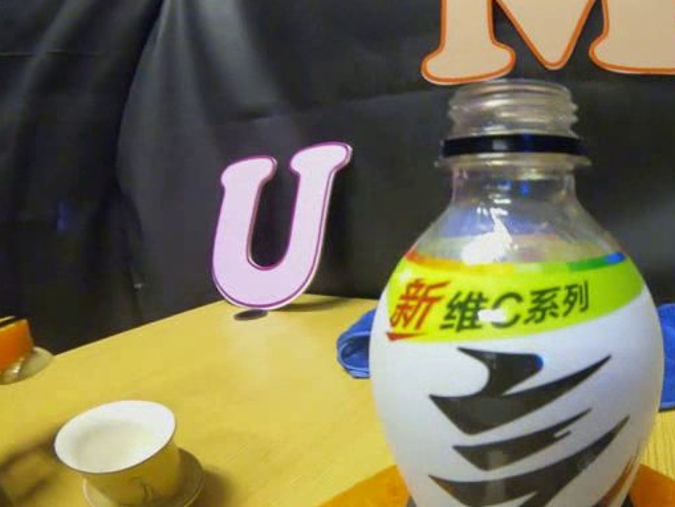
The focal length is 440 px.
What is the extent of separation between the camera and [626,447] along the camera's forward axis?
6.4 cm

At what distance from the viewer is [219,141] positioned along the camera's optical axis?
0.92 meters

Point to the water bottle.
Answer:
[516, 409]

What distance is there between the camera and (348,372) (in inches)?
17.46

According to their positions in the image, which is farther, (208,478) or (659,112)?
(659,112)

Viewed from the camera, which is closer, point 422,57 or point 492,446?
point 492,446

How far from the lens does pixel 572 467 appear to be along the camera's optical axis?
6.3 centimetres

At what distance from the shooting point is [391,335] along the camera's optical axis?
8.4 centimetres

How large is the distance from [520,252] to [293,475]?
26.5cm

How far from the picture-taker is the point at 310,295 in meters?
0.85

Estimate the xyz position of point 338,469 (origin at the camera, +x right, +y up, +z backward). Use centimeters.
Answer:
(-1.3, -16.4, -26.6)

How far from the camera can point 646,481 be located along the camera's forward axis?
8.9 centimetres

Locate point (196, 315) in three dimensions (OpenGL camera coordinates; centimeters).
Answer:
(-27.8, -12.2, -78.8)

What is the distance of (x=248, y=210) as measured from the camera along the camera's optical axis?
0.85m

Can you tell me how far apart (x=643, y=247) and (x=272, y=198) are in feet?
2.22

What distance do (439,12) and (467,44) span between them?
0.10 m

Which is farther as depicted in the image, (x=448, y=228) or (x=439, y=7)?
(x=439, y=7)

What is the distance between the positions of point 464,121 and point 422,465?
0.09m

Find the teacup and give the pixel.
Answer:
(121,453)
